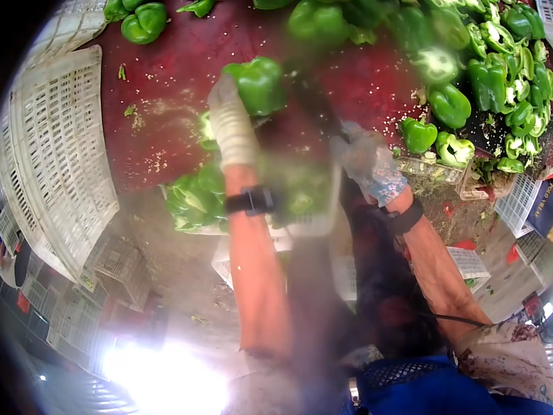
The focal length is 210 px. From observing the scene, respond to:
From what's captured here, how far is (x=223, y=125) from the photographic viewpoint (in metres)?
0.245

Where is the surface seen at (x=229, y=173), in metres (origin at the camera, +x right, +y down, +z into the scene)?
(-0.057, -0.040, 0.247)

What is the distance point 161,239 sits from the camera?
42.69 inches

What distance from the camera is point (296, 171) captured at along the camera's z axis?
1.528 feet

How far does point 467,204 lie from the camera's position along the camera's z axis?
807 millimetres

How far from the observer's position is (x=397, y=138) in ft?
1.218

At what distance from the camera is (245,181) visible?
0.826 feet

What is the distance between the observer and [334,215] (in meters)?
0.551

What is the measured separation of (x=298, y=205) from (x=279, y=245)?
198 mm

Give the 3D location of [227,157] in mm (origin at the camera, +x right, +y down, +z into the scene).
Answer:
(-59, -60, 247)

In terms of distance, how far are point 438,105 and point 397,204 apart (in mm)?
247

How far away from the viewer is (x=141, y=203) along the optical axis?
3.104 ft

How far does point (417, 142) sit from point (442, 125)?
0.074 m

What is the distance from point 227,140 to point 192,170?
9.54 inches

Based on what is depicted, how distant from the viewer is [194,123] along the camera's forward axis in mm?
390

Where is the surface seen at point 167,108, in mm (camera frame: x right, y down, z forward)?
(-232, -201, 362)

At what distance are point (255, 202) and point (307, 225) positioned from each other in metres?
0.390
